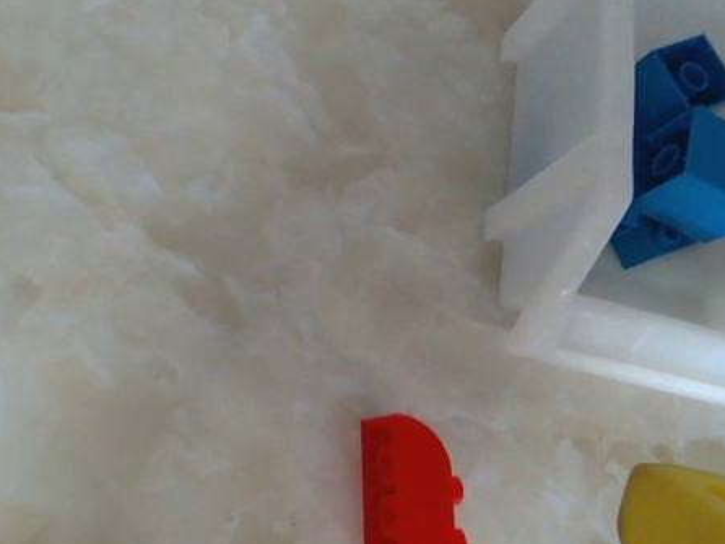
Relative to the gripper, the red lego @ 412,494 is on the right.
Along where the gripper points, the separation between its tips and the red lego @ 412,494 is 3 inches.
